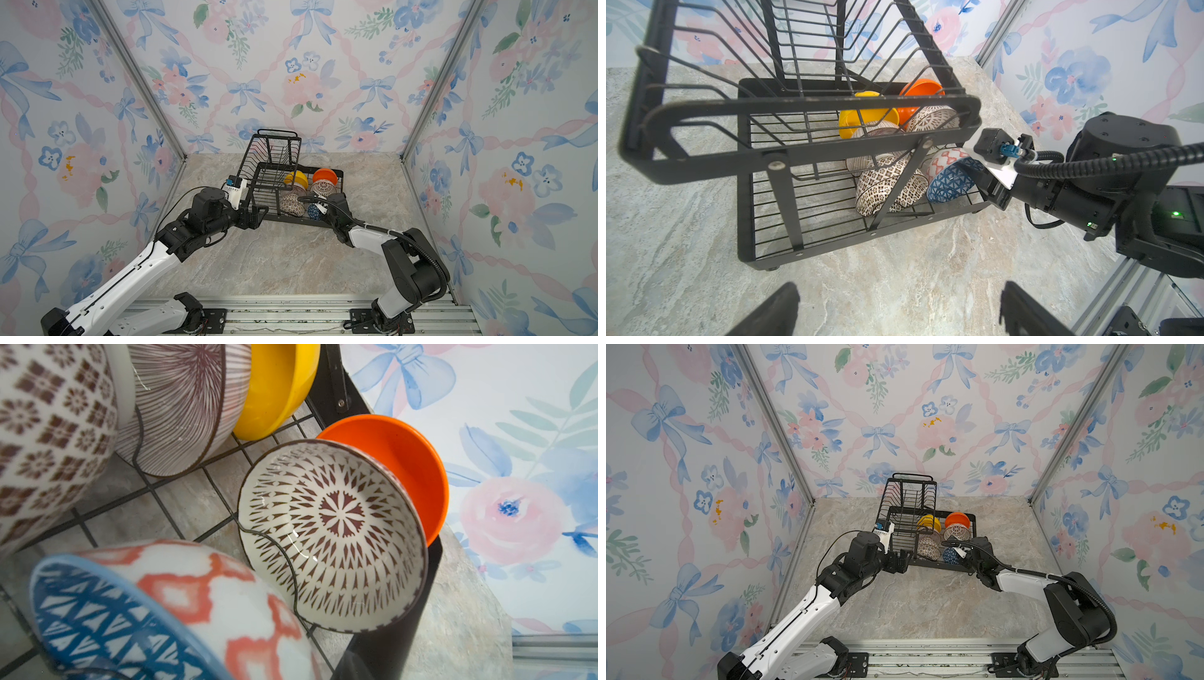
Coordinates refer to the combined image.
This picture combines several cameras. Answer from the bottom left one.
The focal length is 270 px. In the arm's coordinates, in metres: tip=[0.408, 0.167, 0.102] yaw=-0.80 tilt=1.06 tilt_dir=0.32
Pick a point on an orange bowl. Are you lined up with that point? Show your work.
Orange bowl: at (407, 464)
Where the gripper would land if it went straight down: (200, 661)
Gap right in the picture ~ 0.102 m
Gap up in the picture ~ 0.121 m
Picture right, in the arm's axes = (cos(yaw), sin(yaw)) = (cos(-0.80), sin(-0.80)) = (0.697, -0.717)
Picture up, in the arm's axes = (-sin(yaw), cos(yaw)) = (0.717, 0.697)
Move = gap right * picture right + gap up * picture up = 0.102 * (0.697, -0.717) + 0.121 * (0.717, 0.697) = (0.158, 0.011) m
Target = tip + move = (0.408, 0.167) + (0.158, 0.011) = (0.566, 0.178) m
Length of the move = sqrt(0.158**2 + 0.011**2) = 0.158 m
Lined up (within 0.02 m)? 0.158 >= 0.02, so no
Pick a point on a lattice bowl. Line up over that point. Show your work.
Lattice bowl: at (337, 533)
Where the gripper would land if it went straight down: (200, 661)
Gap right in the picture ~ 0.067 m
Gap up in the picture ~ 0.075 m
Picture right, in the arm's axes = (cos(yaw), sin(yaw)) = (cos(-0.80), sin(-0.80)) = (0.697, -0.717)
Picture up, in the arm's axes = (-sin(yaw), cos(yaw)) = (0.717, 0.697)
Move = gap right * picture right + gap up * picture up = 0.067 * (0.697, -0.717) + 0.075 * (0.717, 0.697) = (0.100, 0.004) m
Target = tip + move = (0.408, 0.167) + (0.100, 0.004) = (0.508, 0.171) m
Length of the move = sqrt(0.100**2 + 0.004**2) = 0.100 m
Lined up already (within 0.02 m)? 0.100 >= 0.02, so no
